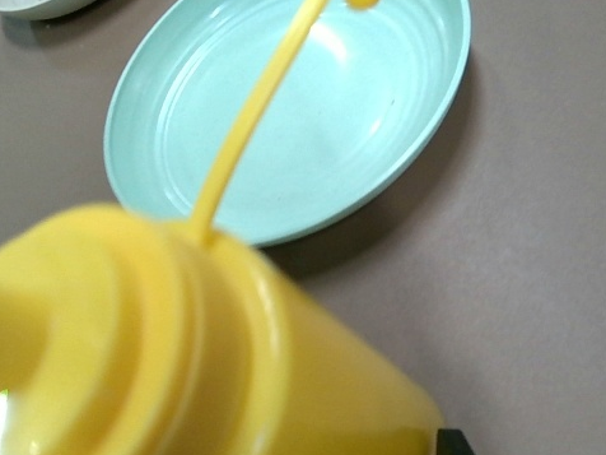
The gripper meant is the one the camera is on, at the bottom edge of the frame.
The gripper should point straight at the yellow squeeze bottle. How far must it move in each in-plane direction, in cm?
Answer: 0.9 left, 5.9 up
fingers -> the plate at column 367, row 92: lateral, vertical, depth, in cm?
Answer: 3.1 right, 13.4 up, 9.8 forward
